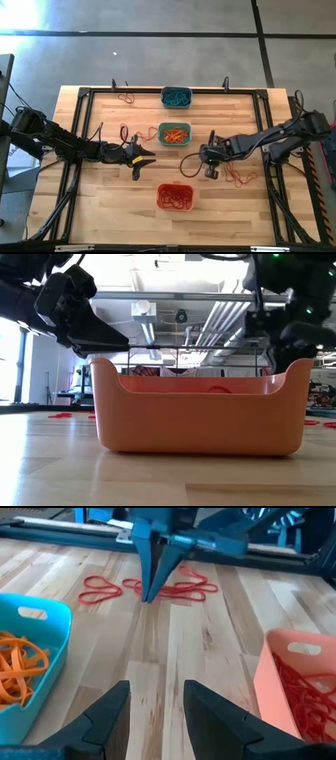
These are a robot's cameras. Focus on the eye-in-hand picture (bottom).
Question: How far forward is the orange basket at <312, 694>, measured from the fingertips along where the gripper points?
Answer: 13.7 centimeters.

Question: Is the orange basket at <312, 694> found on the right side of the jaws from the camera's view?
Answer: Yes.

